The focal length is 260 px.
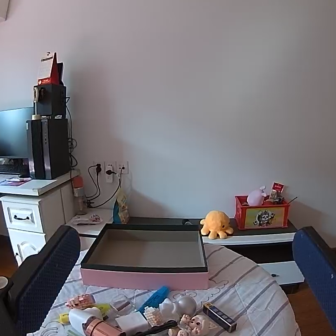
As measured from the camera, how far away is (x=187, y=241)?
72.9 cm

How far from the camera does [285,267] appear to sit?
1.323m

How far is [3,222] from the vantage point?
1.961 metres

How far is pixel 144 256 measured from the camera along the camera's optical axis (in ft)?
2.119

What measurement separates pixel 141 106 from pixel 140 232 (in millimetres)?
1104

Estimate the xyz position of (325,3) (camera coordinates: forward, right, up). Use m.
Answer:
(1.397, 1.217, 1.288)

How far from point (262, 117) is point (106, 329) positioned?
157.6cm

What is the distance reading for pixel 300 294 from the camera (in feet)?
4.390

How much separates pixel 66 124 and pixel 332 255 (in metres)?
1.740

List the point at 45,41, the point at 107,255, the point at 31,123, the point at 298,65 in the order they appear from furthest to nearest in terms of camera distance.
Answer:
the point at 45,41 → the point at 298,65 → the point at 31,123 → the point at 107,255

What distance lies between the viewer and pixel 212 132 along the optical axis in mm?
1645

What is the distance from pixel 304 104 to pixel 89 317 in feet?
5.770

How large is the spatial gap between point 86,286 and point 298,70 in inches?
69.49

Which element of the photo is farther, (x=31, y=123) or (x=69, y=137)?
(x=69, y=137)

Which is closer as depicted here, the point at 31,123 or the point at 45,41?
the point at 31,123

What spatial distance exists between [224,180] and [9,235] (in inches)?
56.67

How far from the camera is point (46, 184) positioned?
4.327ft

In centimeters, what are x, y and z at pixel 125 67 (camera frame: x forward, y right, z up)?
(162.7, -29.7, 68.2)

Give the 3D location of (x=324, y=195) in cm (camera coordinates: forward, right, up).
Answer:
(163.9, 116.3, -22.0)

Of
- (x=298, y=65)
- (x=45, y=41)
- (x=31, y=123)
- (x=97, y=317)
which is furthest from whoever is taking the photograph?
(x=45, y=41)

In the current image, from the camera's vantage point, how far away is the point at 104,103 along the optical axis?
5.495ft

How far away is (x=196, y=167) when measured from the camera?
168.8 centimetres

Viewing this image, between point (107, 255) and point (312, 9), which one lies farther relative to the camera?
point (312, 9)
